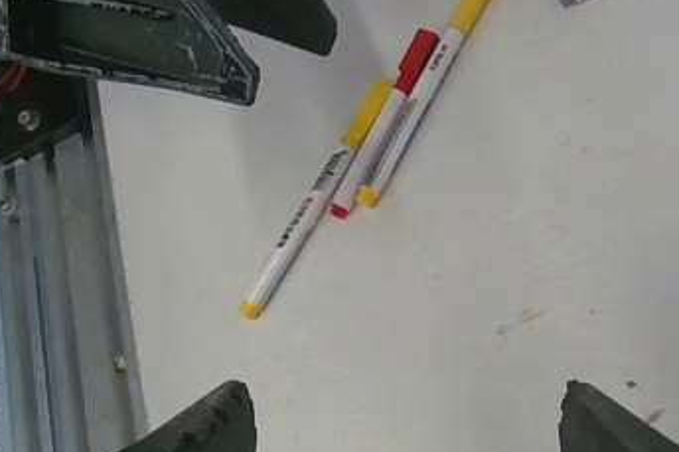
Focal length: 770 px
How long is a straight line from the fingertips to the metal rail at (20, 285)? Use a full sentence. Distance from the claw tips to the metal rail at (20, 285) is estimated at 15.1 inches.
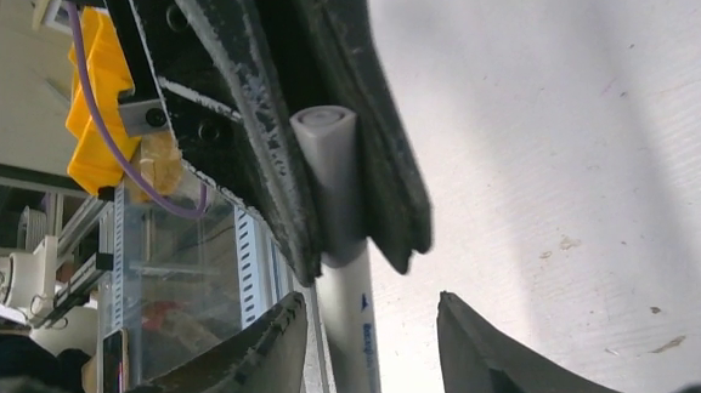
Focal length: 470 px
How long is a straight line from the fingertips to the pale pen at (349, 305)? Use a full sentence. Distance from the claw tips to the pale pen at (349, 305) is estimated at 1.8 inches.
